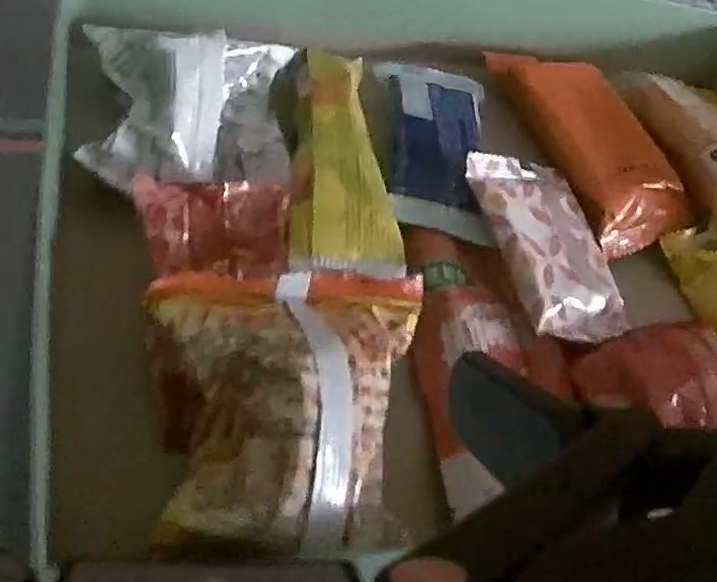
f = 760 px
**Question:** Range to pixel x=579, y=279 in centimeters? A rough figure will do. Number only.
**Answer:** 28

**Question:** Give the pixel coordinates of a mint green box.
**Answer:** x=54, y=131

